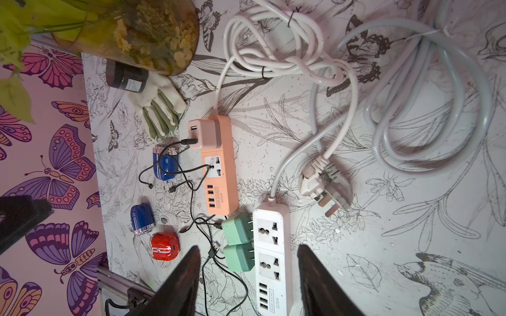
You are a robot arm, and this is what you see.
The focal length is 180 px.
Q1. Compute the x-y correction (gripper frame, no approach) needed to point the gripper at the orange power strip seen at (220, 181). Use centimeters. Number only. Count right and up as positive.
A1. [-4.9, -8.3]

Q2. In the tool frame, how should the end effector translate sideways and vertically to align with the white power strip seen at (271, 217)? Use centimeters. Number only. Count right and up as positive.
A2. [3.2, -10.3]

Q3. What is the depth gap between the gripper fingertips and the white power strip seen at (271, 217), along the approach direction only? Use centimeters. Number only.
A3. 13.0

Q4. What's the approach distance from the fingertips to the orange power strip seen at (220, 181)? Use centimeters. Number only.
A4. 18.6

